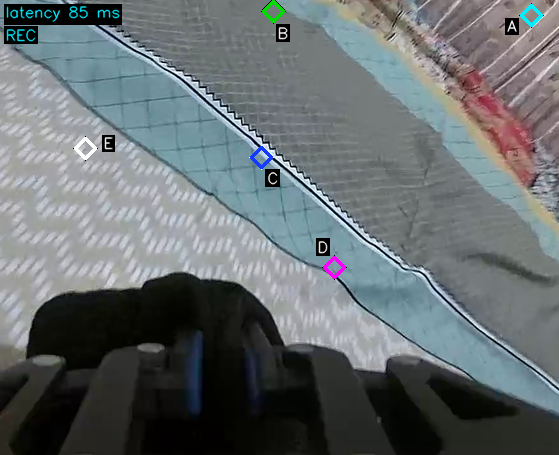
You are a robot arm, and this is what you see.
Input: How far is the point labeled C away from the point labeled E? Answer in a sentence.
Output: The actual distance between the point labeled C and the point labeled E is close to 18.0 centimetres.
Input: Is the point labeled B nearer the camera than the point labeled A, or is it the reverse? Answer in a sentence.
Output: In the depth comparison of the point labeled B and the point labeled A, the closer one is the point labeled B.
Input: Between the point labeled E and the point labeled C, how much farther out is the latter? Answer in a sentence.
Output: The distance from the camera to the point labeled C exceeds that to the point labeled E by 10.4 centimetres.
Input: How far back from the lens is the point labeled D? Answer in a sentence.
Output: The distance from the camera to the point labeled D is 48.8 centimetres.
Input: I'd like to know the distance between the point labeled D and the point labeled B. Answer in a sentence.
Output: The real-world distance between the point labeled D and the point labeled B is approximately 33.6 centimetres.
